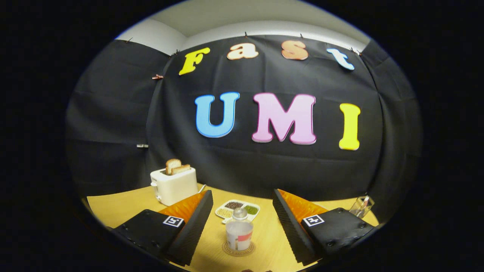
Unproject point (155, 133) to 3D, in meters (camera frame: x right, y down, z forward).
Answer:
(-0.761, -0.077, 0.864)

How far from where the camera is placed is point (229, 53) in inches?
28.26

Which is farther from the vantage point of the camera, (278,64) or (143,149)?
(143,149)

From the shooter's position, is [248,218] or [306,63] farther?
[306,63]

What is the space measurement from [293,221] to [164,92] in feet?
4.048

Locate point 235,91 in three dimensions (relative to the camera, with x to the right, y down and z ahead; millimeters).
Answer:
(-57, -349, 694)

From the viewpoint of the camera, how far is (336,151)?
0.543 meters

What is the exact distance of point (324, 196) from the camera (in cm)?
54.7

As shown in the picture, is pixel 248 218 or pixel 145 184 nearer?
pixel 248 218

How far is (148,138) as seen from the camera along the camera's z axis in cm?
87.4

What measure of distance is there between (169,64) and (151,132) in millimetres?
858

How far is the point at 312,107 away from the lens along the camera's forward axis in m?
0.581

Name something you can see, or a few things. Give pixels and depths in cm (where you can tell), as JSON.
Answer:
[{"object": "tabletop", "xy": [124, 206]}, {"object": "toaster", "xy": [174, 184], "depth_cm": 40.3}, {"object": "divided dish", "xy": [234, 205], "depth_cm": 46.7}, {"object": "round coaster", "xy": [239, 253]}, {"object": "clear glass cup", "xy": [361, 206]}, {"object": "bottle", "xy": [238, 232]}]

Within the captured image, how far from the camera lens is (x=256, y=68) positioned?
663 millimetres

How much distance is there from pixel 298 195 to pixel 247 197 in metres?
0.291

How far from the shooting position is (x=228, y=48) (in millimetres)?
719

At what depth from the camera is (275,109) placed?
633mm

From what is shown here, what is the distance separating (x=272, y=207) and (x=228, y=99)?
700 mm
